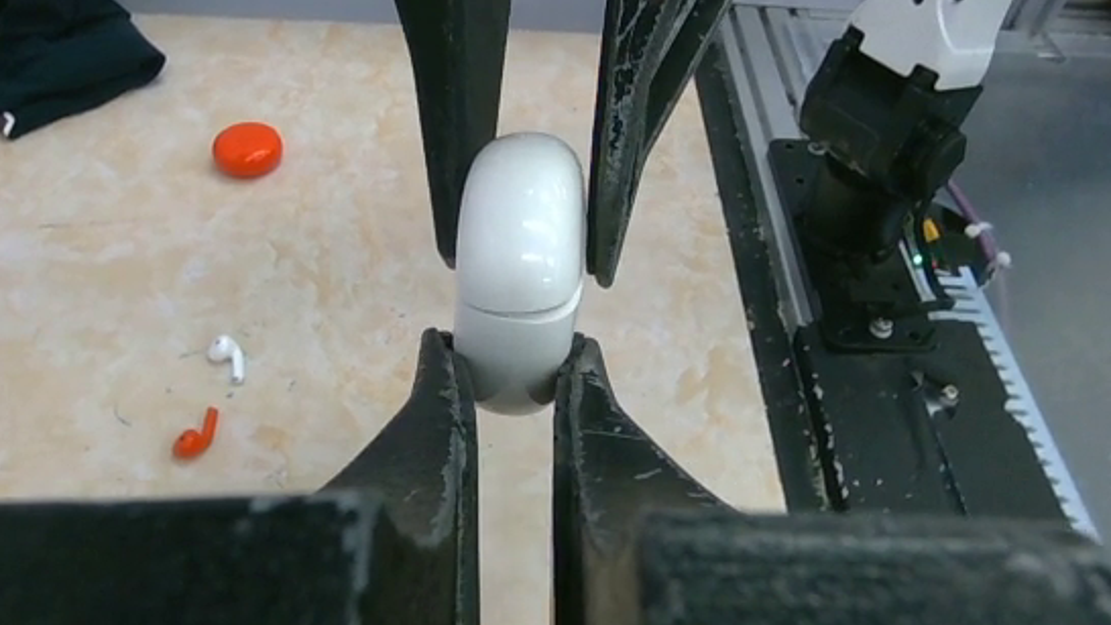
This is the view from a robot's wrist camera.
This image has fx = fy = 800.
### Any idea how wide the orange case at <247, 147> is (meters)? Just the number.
0.048

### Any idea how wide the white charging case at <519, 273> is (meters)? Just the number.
0.020

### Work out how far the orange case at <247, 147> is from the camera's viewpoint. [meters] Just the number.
0.566

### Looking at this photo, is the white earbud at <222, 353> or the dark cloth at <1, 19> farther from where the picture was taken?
dark cloth

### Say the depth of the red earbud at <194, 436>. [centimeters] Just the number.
41.7

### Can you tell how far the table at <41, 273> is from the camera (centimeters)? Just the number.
50.3

